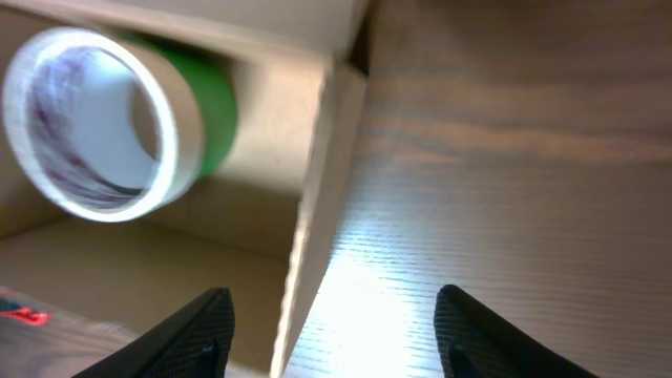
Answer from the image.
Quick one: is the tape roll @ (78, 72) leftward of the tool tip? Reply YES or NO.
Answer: YES
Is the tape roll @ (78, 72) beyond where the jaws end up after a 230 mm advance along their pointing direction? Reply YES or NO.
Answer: NO
